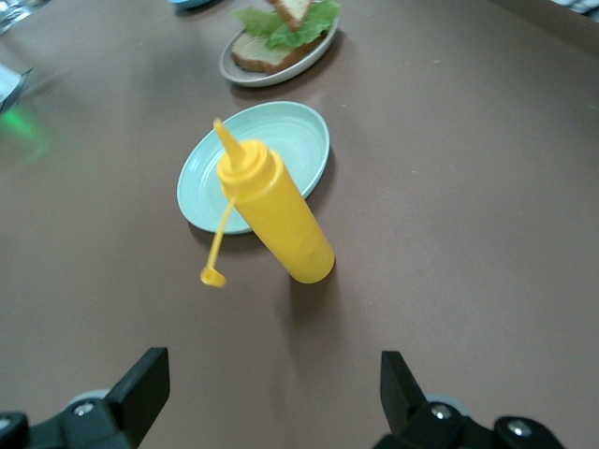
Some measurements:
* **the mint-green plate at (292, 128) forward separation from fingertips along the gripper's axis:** 310 mm
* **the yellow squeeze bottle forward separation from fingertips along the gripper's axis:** 77 mm
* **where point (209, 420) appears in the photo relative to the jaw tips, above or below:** below
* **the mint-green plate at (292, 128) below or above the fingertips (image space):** above
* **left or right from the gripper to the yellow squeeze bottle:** left
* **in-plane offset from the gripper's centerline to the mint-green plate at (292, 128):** right by 2 mm / up by 147 mm
